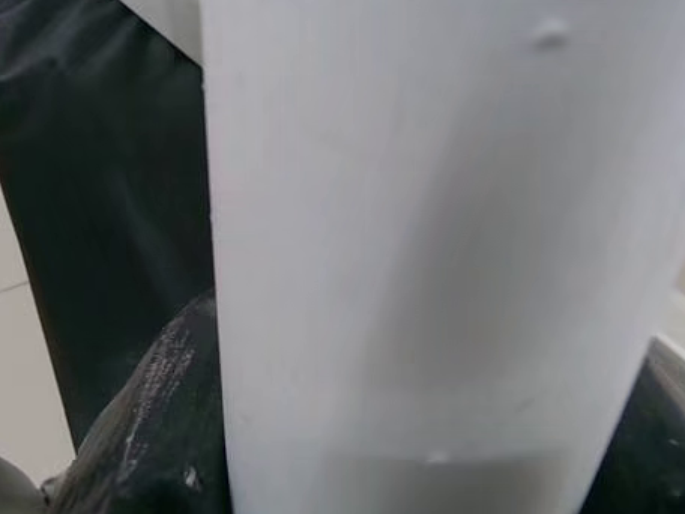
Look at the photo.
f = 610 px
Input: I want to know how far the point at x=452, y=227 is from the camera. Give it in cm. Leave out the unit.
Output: 5.2
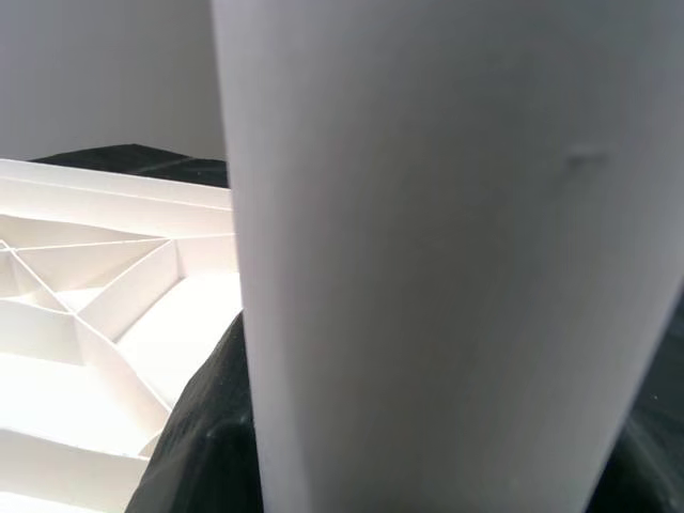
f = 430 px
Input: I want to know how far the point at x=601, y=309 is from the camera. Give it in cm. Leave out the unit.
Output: 5.2
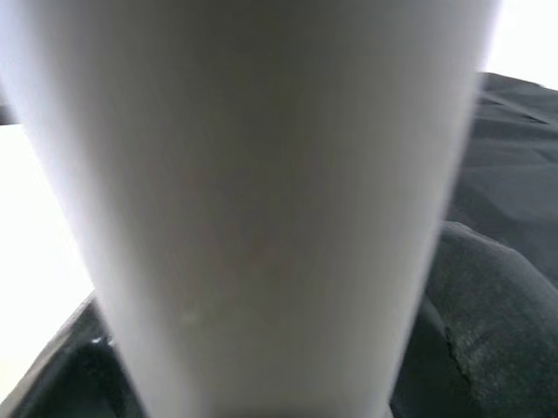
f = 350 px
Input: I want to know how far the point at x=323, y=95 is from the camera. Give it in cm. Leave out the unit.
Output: 4.1
